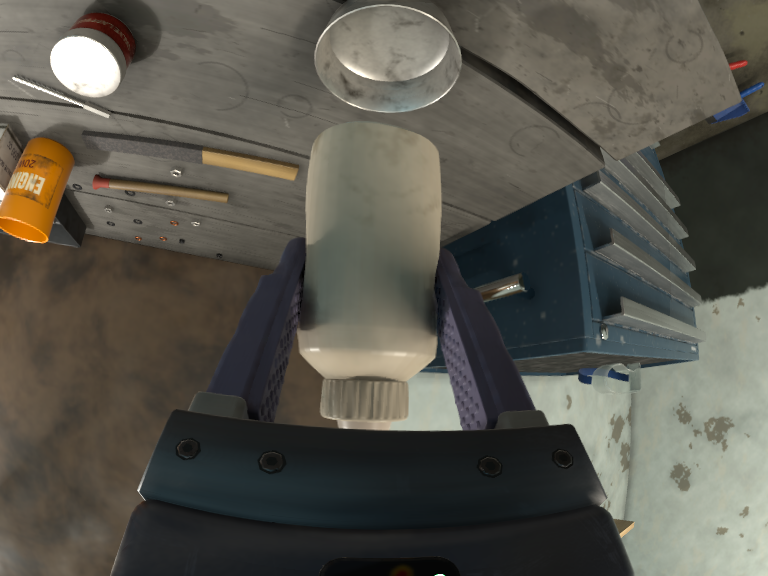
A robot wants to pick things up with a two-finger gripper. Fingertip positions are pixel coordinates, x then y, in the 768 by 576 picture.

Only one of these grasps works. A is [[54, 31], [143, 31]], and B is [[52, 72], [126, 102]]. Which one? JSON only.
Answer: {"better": "A", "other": "misses"}

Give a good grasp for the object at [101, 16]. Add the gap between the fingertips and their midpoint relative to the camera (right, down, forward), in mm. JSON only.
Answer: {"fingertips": [[58, 20], [139, 74]], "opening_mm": 85, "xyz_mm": [-206, -174, 165]}

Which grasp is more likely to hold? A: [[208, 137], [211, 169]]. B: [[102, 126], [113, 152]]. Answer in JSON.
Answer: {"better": "A", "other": "off_balance"}

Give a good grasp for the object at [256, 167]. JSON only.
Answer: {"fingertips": [[186, 134], [186, 164]]}

